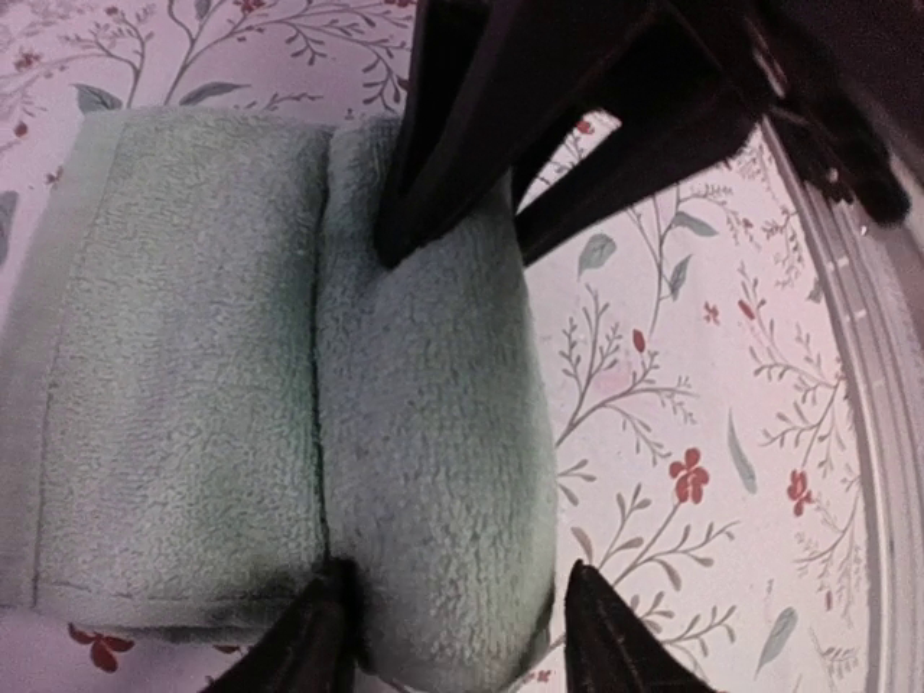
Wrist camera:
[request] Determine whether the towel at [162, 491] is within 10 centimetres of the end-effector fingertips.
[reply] Yes.
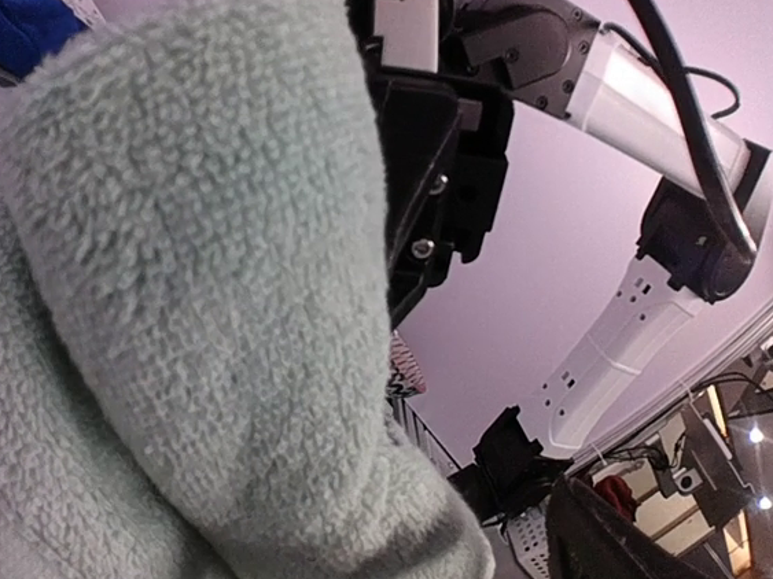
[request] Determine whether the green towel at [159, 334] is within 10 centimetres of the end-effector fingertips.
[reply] Yes.
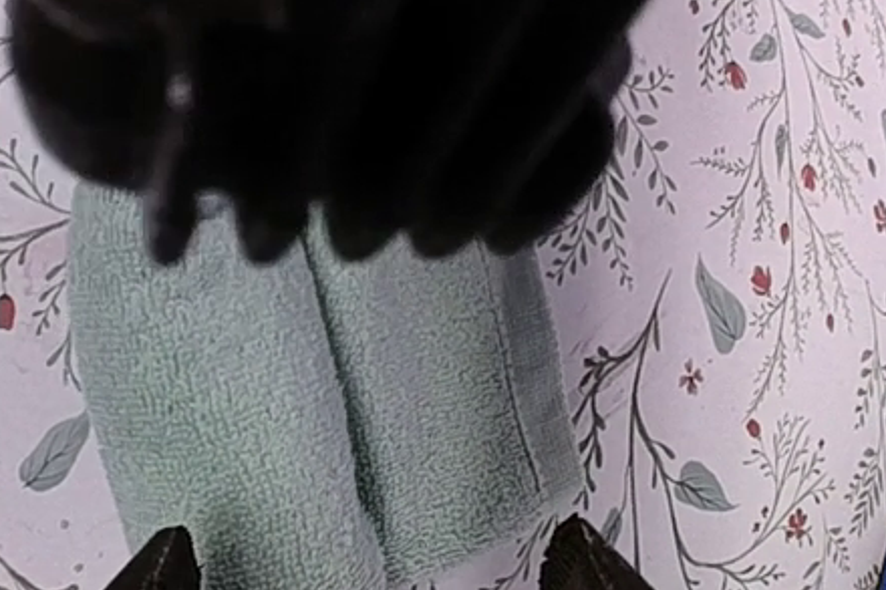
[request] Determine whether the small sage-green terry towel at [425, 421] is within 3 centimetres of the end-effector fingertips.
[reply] No.
